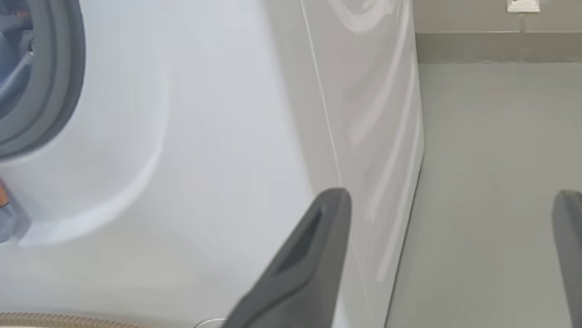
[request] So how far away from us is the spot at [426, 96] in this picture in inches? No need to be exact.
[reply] 40 in
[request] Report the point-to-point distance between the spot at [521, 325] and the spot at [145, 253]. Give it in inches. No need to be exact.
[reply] 16 in
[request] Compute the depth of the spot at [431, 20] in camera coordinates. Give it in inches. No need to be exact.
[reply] 45 in
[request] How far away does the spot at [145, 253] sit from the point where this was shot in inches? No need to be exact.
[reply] 19 in
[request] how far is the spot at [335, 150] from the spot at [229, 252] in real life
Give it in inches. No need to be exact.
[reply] 5 in
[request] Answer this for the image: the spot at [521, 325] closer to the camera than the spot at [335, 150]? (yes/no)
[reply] no
